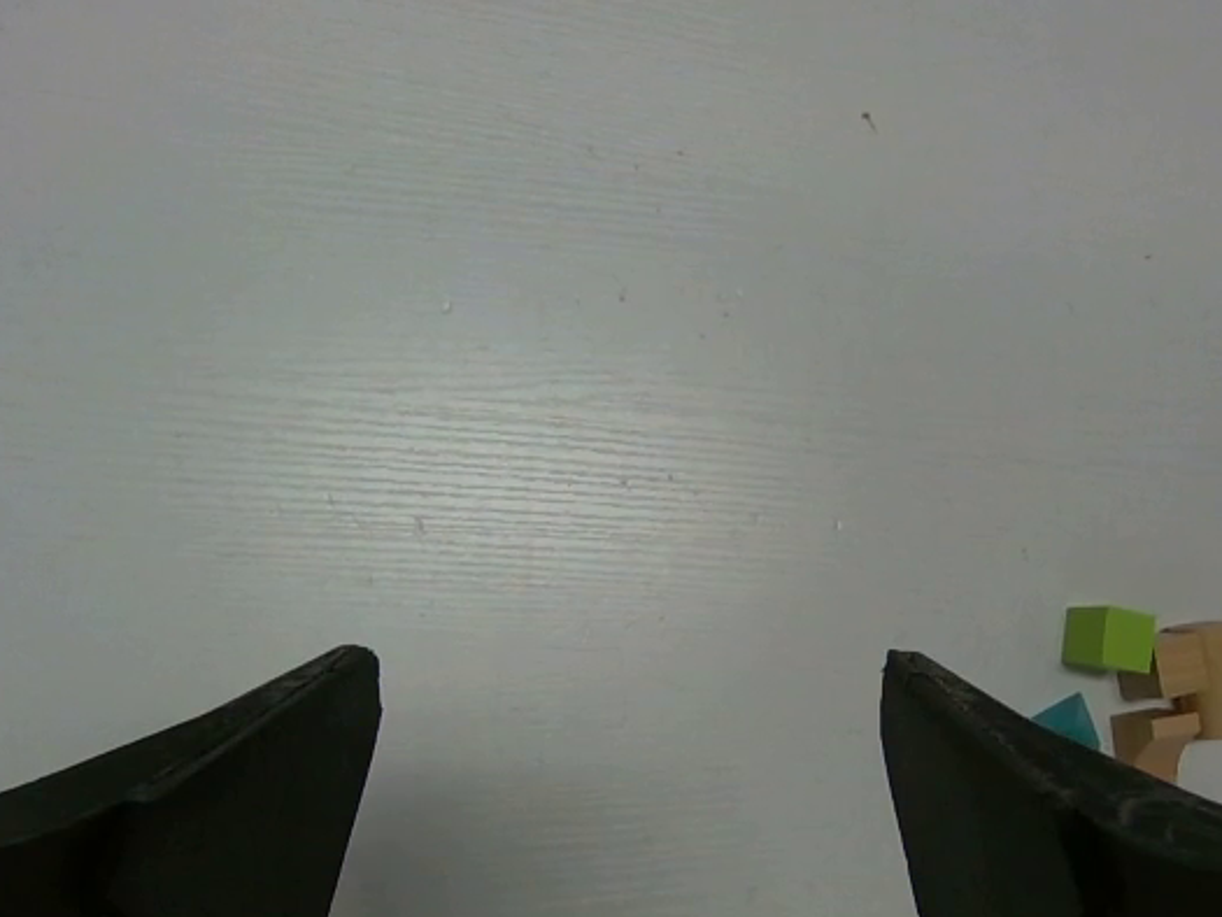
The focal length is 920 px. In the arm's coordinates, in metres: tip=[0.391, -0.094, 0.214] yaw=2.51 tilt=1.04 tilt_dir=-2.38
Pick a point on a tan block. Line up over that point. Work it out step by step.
Tan block: at (1178, 664)
Spot straight below the gripper: (492, 676)
Offset right in the picture ≈ 0.286 m
Offset up in the picture ≈ 0.006 m
Picture right, in the arm's axes = (cos(yaw), sin(yaw)) = (cos(2.51), sin(2.51)) = (-0.807, 0.590)
Picture up, in the arm's axes = (-sin(yaw), cos(yaw)) = (-0.590, -0.807)
Move = offset right * picture right + offset up * picture up = 0.286 * (-0.807, 0.590) + 0.006 * (-0.590, -0.807) = (-0.234, 0.164) m
Target = tip + move = (0.391, -0.094) + (-0.234, 0.164) = (0.157, 0.070) m
Length of the move = sqrt((-0.234)^2 + 0.164^2) = 0.286 m
Lined up already (within 0.02 m)? 0.286 >= 0.02, so no
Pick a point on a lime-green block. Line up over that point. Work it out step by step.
Lime-green block: at (1106, 638)
Spot straight below the gripper: (492, 676)
Offset right in the picture ≈ 0.250 m
Offset up in the picture ≈ 0.017 m
Picture right, in the arm's axes = (cos(yaw), sin(yaw)) = (cos(2.51), sin(2.51)) = (-0.807, 0.590)
Picture up, in the arm's axes = (-sin(yaw), cos(yaw)) = (-0.590, -0.807)
Move = offset right * picture right + offset up * picture up = 0.250 * (-0.807, 0.590) + 0.017 * (-0.590, -0.807) = (-0.212, 0.134) m
Target = tip + move = (0.391, -0.094) + (-0.212, 0.134) = (0.179, 0.040) m
Length of the move = sqrt((-0.212)^2 + 0.134^2) = 0.251 m
Lined up already (within 0.02 m)? 0.251 >= 0.02, so no
